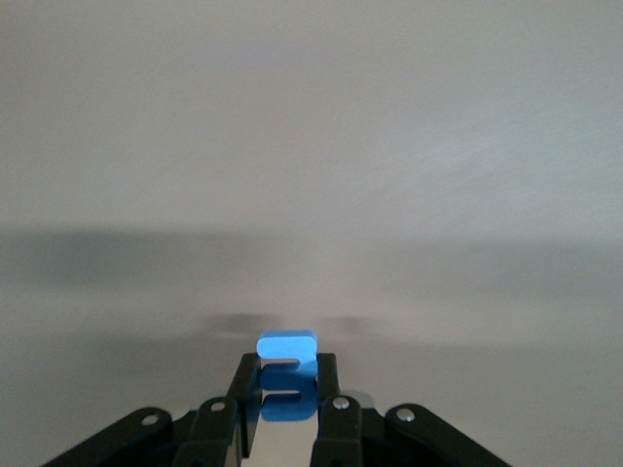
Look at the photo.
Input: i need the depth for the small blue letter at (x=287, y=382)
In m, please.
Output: 0.149
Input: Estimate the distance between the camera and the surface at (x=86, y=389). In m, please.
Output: 0.209
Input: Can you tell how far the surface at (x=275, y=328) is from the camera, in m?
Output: 0.208
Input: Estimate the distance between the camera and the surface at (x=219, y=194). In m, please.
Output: 0.204
